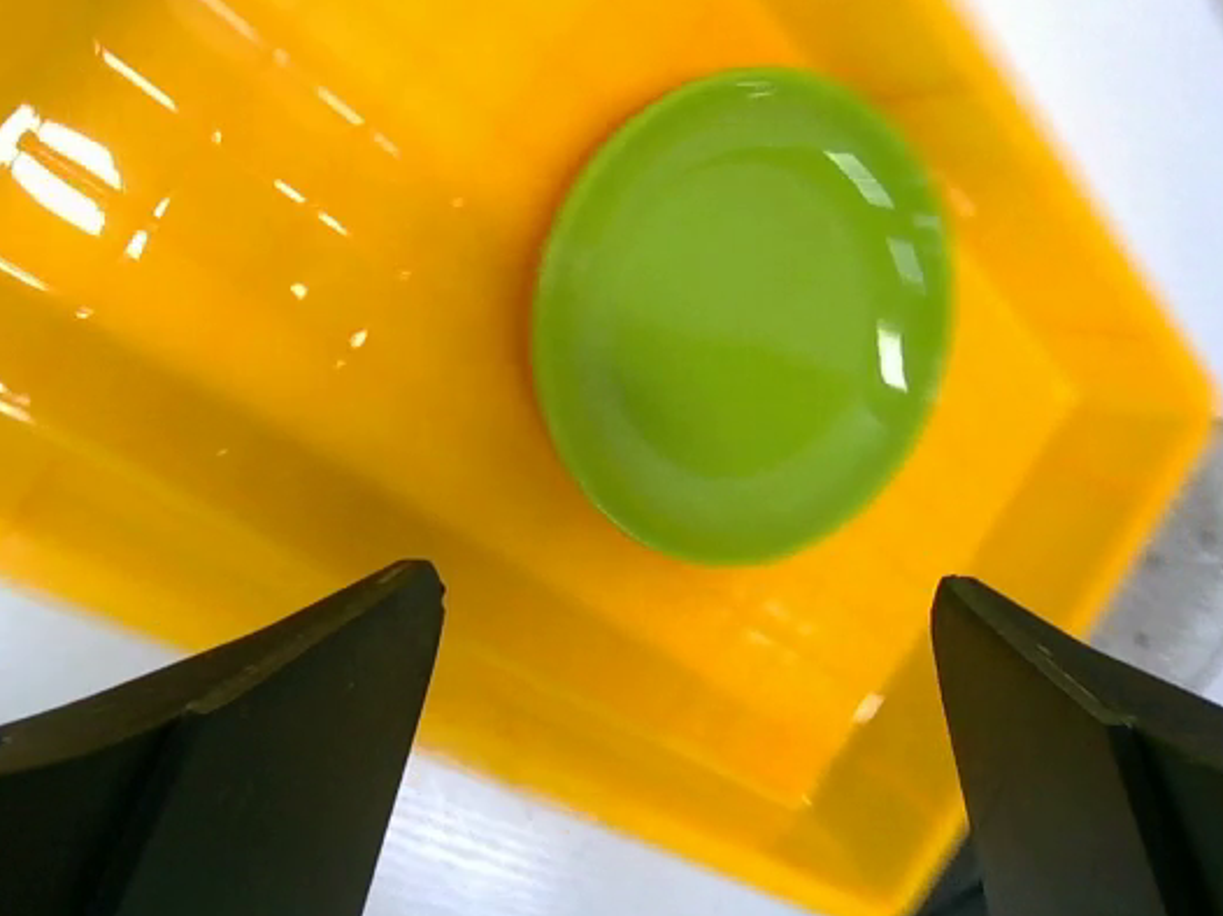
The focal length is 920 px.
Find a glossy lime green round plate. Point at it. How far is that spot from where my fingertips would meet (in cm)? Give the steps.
Where the fingertips would meet: pixel (681, 587), depth ≈ 14.9 cm
Glossy lime green round plate: pixel (742, 326), depth ≈ 29.6 cm
Forward = object depth − fingertip depth = 29.6 − 14.9 = 14.7 cm
Right of the fingertips ≈ 1.4 cm
Down from the fingertips ≈ -6.8 cm
Distance = √(forward² + right² + down²) = √(14.7² + 1.4² + (-6.8)²) = 16.3 cm
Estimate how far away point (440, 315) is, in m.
0.260
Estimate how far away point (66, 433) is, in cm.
22.2
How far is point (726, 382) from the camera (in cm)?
29.8
